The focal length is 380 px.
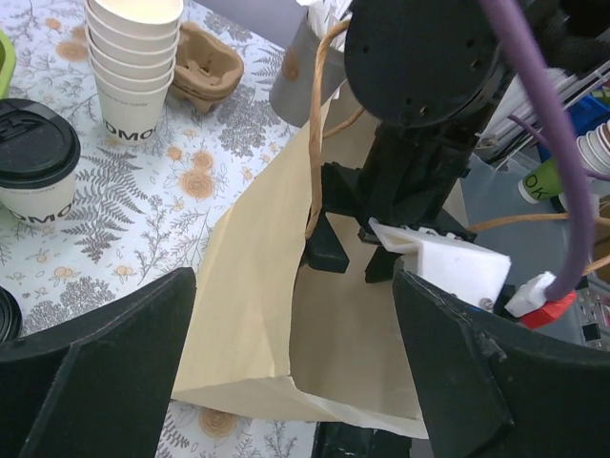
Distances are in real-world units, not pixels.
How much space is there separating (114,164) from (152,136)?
68 mm

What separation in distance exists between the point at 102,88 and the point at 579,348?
470 millimetres

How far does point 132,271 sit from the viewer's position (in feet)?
1.400

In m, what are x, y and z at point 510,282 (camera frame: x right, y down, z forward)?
(0.390, 0.092, 0.679)

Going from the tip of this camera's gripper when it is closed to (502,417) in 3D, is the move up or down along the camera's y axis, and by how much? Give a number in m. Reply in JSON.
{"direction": "down", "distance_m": 0.017}

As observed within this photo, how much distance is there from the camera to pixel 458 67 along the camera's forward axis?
125mm

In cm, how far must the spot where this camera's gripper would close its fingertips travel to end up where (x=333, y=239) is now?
7.1

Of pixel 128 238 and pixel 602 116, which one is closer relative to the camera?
pixel 128 238

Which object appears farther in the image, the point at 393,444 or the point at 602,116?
the point at 602,116

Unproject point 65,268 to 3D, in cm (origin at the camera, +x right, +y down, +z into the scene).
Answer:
(-25.1, 3.9, 40.0)

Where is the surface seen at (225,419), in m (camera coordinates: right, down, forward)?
(-0.077, 0.199, 0.395)

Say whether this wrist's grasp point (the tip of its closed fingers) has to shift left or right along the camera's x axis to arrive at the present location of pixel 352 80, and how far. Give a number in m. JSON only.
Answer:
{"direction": "right", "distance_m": 0.023}

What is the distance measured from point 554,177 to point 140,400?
2.899 ft

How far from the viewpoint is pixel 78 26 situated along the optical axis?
0.550 meters

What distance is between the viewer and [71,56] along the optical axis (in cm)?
52.2

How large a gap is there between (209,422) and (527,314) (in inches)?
13.45

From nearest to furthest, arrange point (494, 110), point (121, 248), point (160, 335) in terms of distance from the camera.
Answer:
point (160, 335), point (494, 110), point (121, 248)

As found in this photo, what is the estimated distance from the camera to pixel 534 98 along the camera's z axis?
110 millimetres

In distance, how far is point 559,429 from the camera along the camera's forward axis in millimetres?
58

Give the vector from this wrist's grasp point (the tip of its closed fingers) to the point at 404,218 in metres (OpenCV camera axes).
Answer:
(0.062, -0.026, 0.062)

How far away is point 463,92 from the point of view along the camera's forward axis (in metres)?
0.127

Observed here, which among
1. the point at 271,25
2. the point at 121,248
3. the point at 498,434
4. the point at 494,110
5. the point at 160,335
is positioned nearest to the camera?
the point at 498,434

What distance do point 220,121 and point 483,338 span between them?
1.825ft

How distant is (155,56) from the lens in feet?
1.242

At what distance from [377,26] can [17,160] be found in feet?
1.064

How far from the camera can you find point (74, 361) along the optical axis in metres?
0.070

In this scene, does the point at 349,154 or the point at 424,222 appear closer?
the point at 424,222
